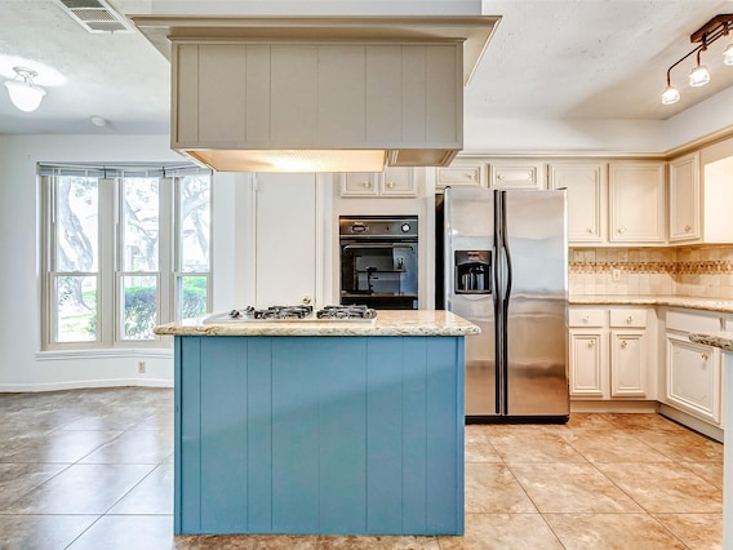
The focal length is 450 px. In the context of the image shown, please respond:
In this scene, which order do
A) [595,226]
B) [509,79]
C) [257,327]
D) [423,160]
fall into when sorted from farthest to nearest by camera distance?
1. [595,226]
2. [509,79]
3. [423,160]
4. [257,327]

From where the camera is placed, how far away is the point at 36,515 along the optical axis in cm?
206

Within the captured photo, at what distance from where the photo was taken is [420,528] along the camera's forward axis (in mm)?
1930

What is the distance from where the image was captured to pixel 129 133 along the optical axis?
14.1 ft

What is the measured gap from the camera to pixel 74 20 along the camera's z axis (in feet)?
7.88

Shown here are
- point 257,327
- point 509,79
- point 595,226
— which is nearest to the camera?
point 257,327

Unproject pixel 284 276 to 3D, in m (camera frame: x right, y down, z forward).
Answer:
(-0.61, 0.01, 3.31)

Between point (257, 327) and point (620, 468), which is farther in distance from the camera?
point (620, 468)

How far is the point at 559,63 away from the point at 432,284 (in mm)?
1706

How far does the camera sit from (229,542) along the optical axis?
73.5 inches

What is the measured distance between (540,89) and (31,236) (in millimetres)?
4708

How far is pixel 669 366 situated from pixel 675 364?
0.24 ft

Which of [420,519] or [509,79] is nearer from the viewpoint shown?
[420,519]

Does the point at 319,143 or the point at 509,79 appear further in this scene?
the point at 509,79

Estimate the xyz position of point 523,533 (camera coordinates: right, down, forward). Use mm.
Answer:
(676, 1119, 1978)

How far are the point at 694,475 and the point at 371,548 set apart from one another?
196 centimetres

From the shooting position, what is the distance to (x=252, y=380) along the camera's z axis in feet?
6.28

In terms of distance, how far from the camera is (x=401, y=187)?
3.57 meters

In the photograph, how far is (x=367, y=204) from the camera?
3569mm

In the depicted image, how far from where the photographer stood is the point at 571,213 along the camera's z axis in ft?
13.1

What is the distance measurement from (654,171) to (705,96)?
67 centimetres

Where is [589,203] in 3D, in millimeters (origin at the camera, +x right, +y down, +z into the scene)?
(1925, -621, 3982)

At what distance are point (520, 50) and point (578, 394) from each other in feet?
8.61
